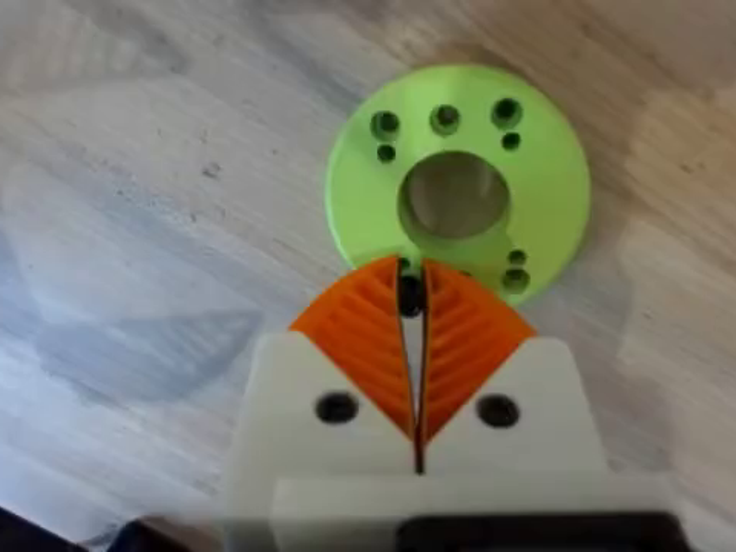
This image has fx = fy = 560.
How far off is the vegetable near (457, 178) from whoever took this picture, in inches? 7.6 inches
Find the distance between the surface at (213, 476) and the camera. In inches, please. 11.3 inches
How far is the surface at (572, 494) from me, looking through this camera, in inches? 4.3 inches
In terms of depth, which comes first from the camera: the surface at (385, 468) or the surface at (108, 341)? The surface at (385, 468)
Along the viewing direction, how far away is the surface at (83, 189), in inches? 9.1 inches
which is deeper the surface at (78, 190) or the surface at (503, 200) The surface at (78, 190)
